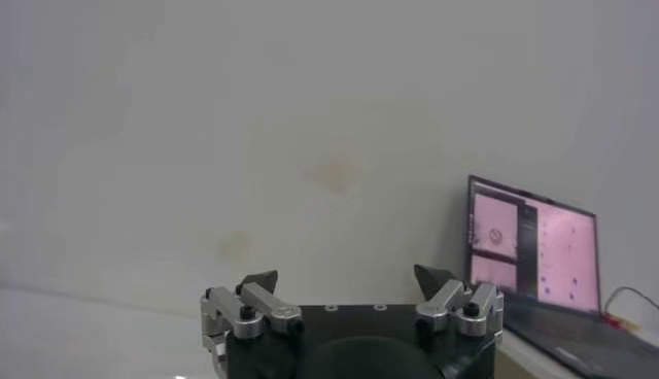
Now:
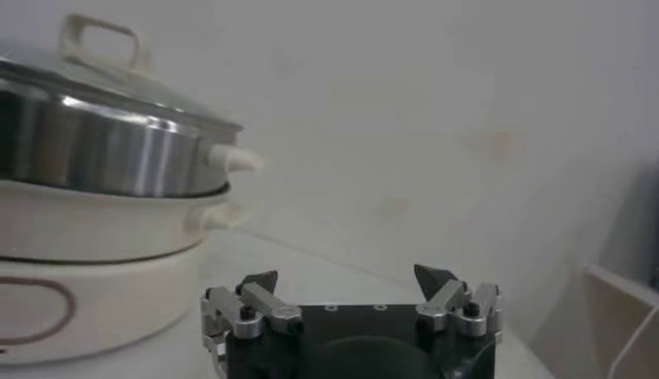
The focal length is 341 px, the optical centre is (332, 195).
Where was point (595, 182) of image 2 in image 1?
[422, 207]
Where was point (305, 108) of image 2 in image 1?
[123, 141]
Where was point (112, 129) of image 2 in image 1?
out of view
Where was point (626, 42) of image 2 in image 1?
[433, 84]
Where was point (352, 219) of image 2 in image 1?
[188, 263]
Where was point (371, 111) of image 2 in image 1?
[202, 145]
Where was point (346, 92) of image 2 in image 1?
[173, 123]
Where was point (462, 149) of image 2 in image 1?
[301, 182]
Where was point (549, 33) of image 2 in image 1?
[372, 72]
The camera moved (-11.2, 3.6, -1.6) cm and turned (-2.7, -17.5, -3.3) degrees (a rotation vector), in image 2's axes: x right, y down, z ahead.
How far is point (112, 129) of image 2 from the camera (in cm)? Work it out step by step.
Same point in image 1: out of view, so can't triangulate
Depth ≈ 23.7 cm
